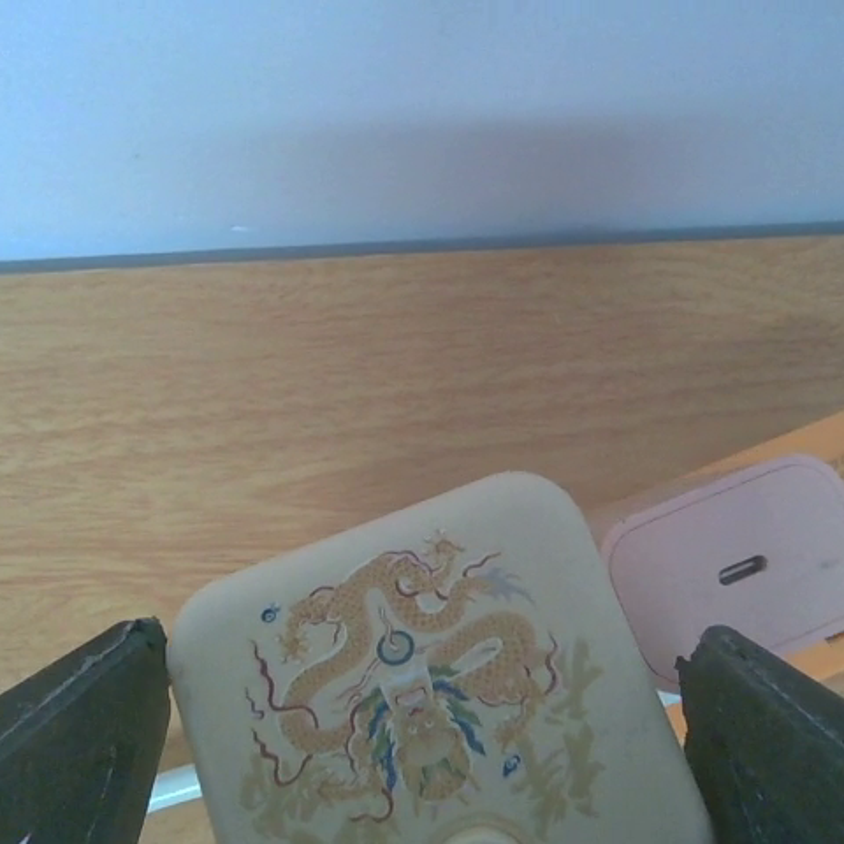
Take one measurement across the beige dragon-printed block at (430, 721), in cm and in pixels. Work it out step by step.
Actual size ≈ 5.5 cm
Edges: (207, 806), (634, 645)
Size in pixels = √((634 − 207)² + (806 − 645)²) = 456 px
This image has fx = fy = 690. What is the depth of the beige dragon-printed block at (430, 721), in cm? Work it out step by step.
Depth = focal length × actual size ÷ size in pixels = 690 × 5.5 ÷ 456 = 8.3 cm
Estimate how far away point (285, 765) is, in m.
0.082
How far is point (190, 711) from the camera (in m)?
0.084
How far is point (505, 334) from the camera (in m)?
0.194
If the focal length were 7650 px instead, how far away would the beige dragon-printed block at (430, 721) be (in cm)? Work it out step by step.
Depth = focal length × actual size ÷ size in pixels = 7650 × 5.5 ÷ 456 = 92.3 cm
